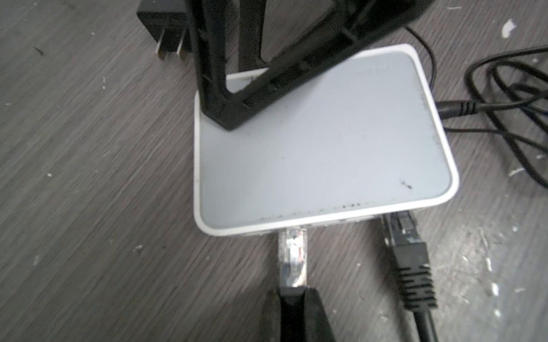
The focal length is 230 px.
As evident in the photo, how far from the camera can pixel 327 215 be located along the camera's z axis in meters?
0.087

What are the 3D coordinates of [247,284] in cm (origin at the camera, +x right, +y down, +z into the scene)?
(-1.1, 4.8, 10.3)

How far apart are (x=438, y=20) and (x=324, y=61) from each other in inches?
4.48

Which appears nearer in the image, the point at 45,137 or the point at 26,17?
the point at 45,137

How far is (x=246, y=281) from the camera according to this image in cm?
10.4

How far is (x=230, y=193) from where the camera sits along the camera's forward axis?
0.095 meters

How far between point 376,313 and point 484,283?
1.84 inches

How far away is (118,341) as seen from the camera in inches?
4.15

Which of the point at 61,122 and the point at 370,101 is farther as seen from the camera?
the point at 61,122

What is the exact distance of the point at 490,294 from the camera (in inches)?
3.42

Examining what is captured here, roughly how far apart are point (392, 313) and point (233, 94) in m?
0.109

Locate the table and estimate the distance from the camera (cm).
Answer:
(61, 163), 13.9 cm

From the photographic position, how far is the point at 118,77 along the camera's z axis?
151mm

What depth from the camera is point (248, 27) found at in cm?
11.0

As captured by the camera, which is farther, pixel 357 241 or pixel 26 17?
pixel 26 17

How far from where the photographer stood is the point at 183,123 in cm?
13.4

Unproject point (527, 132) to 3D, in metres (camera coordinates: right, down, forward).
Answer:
(0.124, -0.017, 0.102)

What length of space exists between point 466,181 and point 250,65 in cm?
11.8
